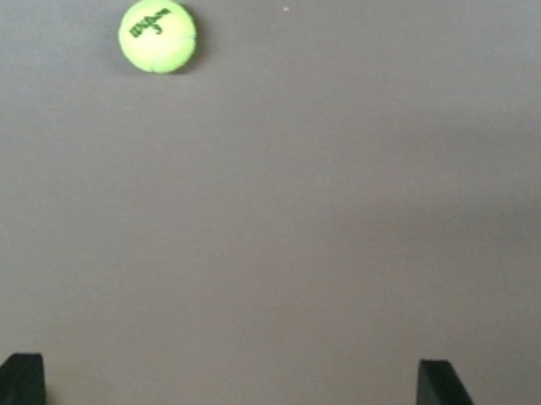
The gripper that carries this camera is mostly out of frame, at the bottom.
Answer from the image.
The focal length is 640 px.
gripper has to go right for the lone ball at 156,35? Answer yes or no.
no
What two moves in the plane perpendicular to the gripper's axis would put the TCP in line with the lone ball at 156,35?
left 9.3 centimetres, up 13.4 centimetres
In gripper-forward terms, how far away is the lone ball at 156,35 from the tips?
41.2 centimetres
